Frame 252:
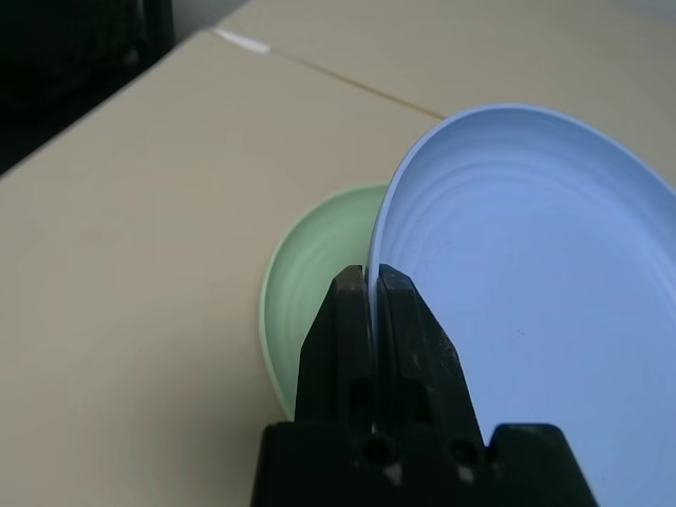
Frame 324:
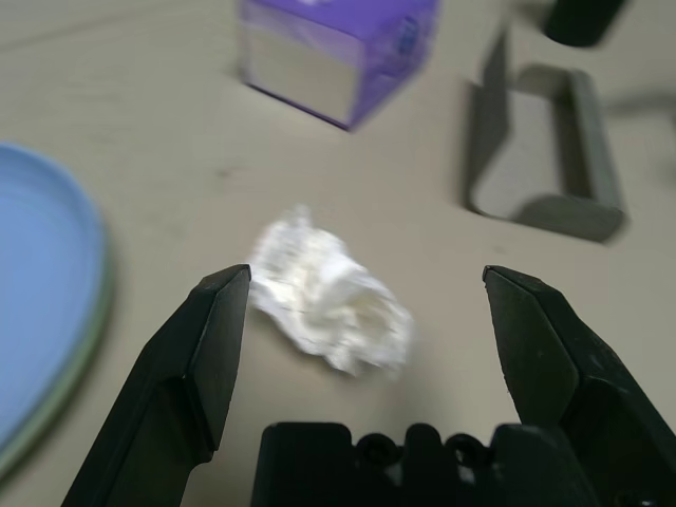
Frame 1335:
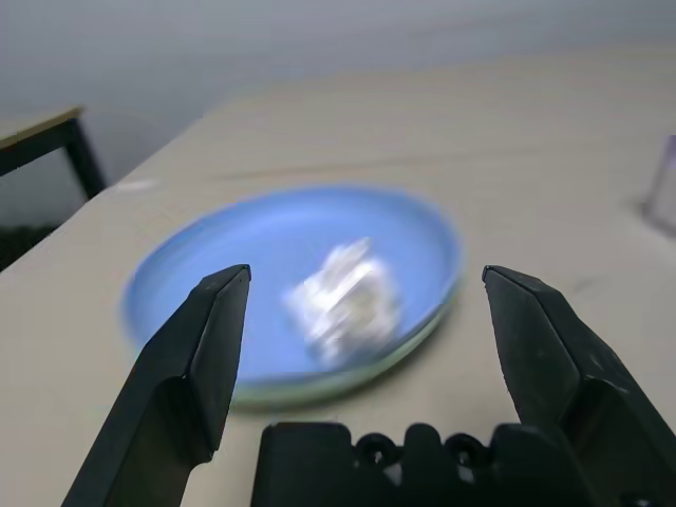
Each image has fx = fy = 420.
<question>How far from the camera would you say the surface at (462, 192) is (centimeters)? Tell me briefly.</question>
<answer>About 37.2 cm.</answer>
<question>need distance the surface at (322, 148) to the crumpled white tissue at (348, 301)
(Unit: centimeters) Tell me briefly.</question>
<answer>38.4 cm</answer>
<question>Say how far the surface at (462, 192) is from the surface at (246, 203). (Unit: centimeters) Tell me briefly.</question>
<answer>Around 18.9 cm, point to point.</answer>
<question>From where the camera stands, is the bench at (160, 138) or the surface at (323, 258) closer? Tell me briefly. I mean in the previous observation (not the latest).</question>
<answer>It's the surface at (323, 258).</answer>
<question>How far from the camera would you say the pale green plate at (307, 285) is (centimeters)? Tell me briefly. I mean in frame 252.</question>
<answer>The pale green plate at (307, 285) sits about 22.6 cm away.</answer>
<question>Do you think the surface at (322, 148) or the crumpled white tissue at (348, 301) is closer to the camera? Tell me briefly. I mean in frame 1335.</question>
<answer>The crumpled white tissue at (348, 301) is closer.</answer>
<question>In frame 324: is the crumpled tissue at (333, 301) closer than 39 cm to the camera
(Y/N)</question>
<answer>Y</answer>
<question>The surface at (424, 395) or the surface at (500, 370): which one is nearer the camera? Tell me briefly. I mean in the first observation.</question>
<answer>The closer one is the surface at (424, 395).</answer>
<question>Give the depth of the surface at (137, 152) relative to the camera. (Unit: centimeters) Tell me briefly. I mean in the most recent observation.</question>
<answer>Approximately 150.3 cm.</answer>
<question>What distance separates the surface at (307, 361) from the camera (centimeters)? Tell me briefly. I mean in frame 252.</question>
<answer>Looks like 8.6 cm.</answer>
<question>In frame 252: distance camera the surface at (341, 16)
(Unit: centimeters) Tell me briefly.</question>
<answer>Estimated at 46.7 cm.</answer>
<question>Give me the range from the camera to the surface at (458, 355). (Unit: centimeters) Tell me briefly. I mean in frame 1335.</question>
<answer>21.0 cm or so.</answer>
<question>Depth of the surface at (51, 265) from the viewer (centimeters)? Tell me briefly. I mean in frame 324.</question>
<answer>It's about 18.4 cm away.</answer>
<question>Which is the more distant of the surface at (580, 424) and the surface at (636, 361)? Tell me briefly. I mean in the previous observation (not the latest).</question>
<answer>The more distant is the surface at (636, 361).</answer>
